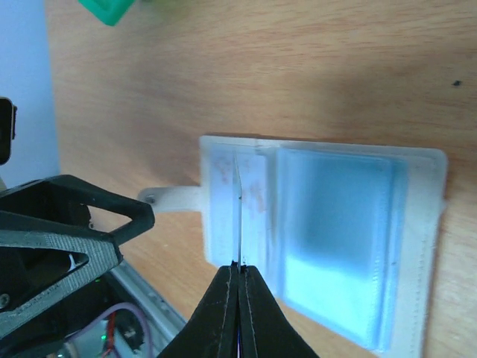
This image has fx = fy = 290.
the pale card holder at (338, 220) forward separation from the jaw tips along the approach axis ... 5.2 centimeters.
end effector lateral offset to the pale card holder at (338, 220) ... 5.0 centimeters right.
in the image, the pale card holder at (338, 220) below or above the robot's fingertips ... Above.
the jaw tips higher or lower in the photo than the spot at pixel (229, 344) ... Higher.
